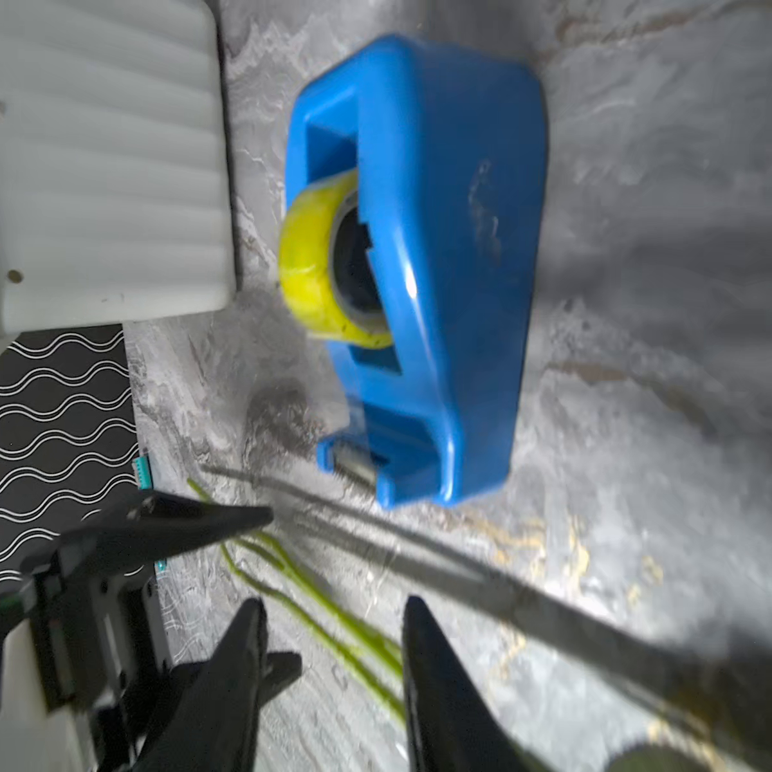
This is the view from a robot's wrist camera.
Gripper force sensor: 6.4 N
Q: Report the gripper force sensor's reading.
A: The gripper force sensor reads 6.4 N.
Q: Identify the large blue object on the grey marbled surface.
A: It is a tape dispenser.
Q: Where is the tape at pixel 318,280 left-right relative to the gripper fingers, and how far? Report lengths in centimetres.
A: left: 0.5 cm
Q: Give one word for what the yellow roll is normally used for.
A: Sticking
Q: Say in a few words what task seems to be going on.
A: Robotic tabletop manipulation
